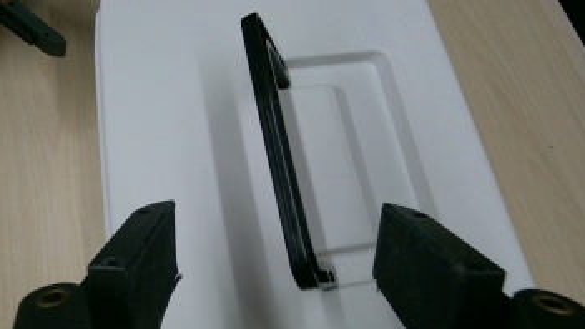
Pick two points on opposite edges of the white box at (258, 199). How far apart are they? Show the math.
Real size: about 17.6 cm
Opposite edges: (103, 199), (501, 199)
Apparent size = 501 - 103 = 398 px
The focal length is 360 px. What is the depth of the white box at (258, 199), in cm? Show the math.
Distance = focal length * real size / apparent size = 360 * 17.6 / 398 = 15.9 cm
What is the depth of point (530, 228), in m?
0.312
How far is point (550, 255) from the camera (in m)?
0.307
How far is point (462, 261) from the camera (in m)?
0.069
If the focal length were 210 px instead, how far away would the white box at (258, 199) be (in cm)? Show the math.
Distance = focal length * real size / apparent size = 210 * 17.6 / 398 = 9.3 cm
